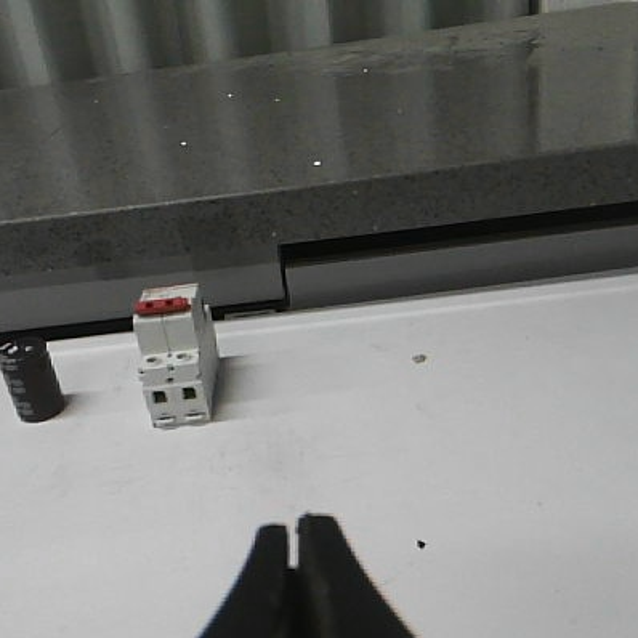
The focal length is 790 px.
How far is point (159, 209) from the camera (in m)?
0.532
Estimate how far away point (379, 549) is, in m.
0.360
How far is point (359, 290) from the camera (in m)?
0.585
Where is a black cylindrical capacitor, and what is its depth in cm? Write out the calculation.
Location: (23, 359)
Opposite edges: (16, 339), (47, 419)
Size in the image = sqrt((47 - 16)^2 + (419 - 339)^2) = 86 px
True size: about 5.3 cm
Distance = focal length * true size / size in the image = 790 * 5.3 / 86 = 48.7 cm
